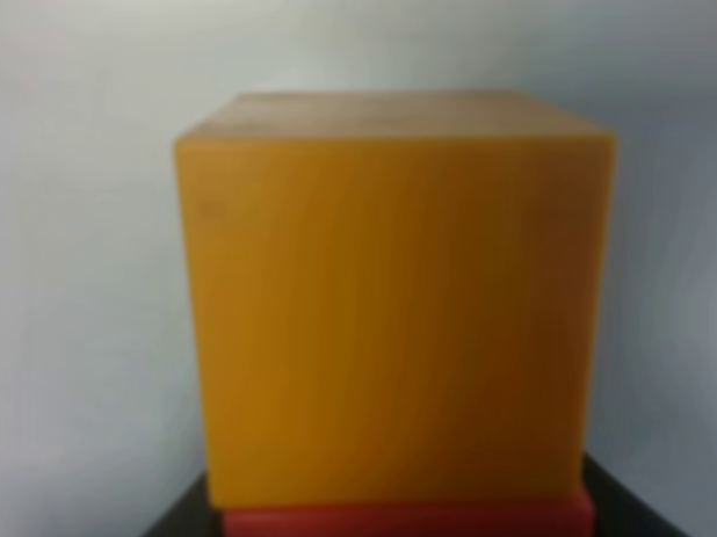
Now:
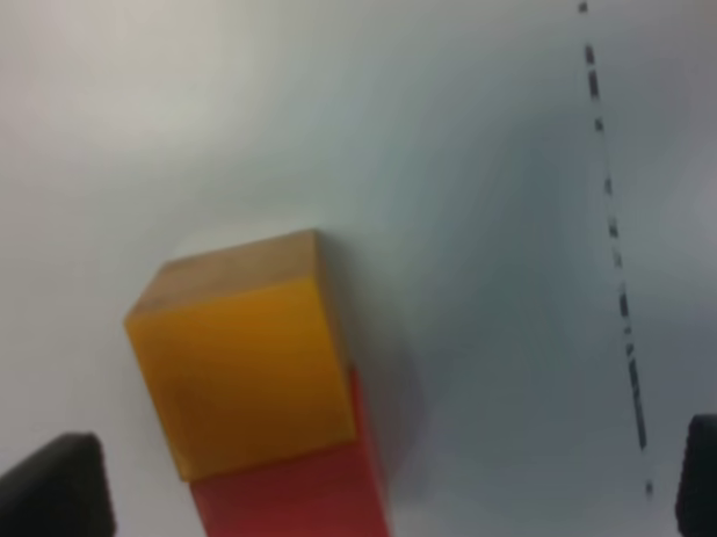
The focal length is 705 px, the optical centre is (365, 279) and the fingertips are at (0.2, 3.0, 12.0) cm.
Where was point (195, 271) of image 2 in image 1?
[314, 108]
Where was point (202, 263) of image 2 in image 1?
[322, 102]
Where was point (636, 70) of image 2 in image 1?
out of view
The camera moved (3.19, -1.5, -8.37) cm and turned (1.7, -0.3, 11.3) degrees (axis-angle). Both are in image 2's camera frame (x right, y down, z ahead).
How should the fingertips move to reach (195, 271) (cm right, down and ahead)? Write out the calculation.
In image 1: (314, 108)
Lens distortion: small
With the camera's turn undone = (314, 108) rotated by (-1.7, 0.3, -11.3) degrees = (288, 143)
Disparity in y = 143 - 271 = -128 px
Pixels from centre = 143 - 279 = -136 px
Depth = (focal length * move down - pixels from centre * move ahead) / disparity = (705 * (-1.5) - (-136) * (-8.37)) / (-128) = (-1057.5 - 1138.32) / (-128) = -2195.82 / (-128) = 17.2 cm
Right of the camera = (x - centre x) * depth / focal length = (195 - 365) * 17.2 / 705 = -4.1 cm
Down from the camera = (y - centre y) * depth / focal length = (271 - 279) * 17.2 / 705 = -0.2 cm
From the fingertips = (right, down, depth) - fingertips = (-4.1, -0.2, 17.2) - (0.2, 3.0, 12.0) = (-4.3, -3.2, 5.2) cm
Between the fingers? no
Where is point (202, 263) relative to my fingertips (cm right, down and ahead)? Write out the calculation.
In image 1: (322, 102)
Lens distortion: small
With the camera's turn undone = (322, 102) rotated by (-1.7, 0.3, -11.3) degrees = (294, 135)
Disparity in y = 135 - 263 = -128 px
Pixels from centre = 135 - 279 = -144 px
Depth = (focal length * move down - pixels from centre * move ahead) / disparity = (705 * (-1.5) - (-144) * (-8.37)) / (-128) = (-1057.5 - 1205.28) / (-128) = -2262.78 / (-128) = 17.7 cm
Right of the camera = (x - centre x) * depth / focal length = (202 - 365) * 17.7 / 705 = -4.1 cm
Down from the camera = (y - centre y) * depth / focal length = (263 - 279) * 17.7 / 705 = -0.4 cm
From the fingertips = (right, down, depth) - fingertips = (-4.1, -0.4, 17.7) - (0.2, 3.0, 12.0) = (-4.3, -3.4, 5.7) cm
Between the fingers? no
